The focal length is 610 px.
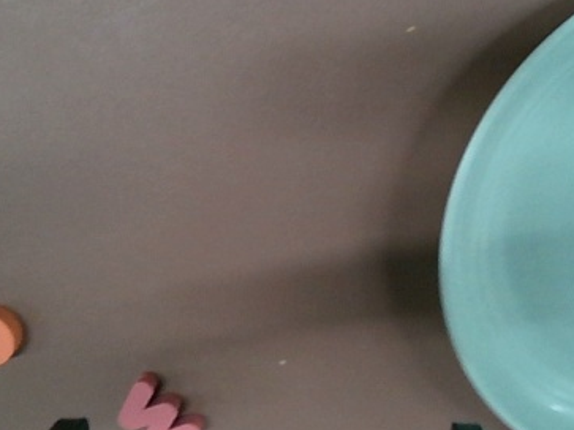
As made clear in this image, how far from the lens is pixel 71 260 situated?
24.6cm

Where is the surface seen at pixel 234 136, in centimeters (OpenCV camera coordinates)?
(-1.9, -2.9, 22.6)

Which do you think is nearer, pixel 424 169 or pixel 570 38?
pixel 570 38

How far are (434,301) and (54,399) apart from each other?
0.550 ft

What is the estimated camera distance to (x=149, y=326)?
25.4 centimetres

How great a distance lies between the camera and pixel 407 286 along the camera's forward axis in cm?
24.2

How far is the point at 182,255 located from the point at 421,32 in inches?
4.83

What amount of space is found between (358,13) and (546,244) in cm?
11.0

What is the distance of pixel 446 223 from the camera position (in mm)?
200

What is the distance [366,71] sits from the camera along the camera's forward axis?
0.708 ft

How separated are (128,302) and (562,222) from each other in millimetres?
172

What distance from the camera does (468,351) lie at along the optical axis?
8.55 inches

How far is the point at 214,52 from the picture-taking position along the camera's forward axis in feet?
0.712

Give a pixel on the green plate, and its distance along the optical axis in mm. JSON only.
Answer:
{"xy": [563, 309], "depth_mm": 234}

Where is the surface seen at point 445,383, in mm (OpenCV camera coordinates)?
(67, 71, 256)

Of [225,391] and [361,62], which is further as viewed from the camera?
[225,391]

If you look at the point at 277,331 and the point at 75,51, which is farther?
the point at 277,331

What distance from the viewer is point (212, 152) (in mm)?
229
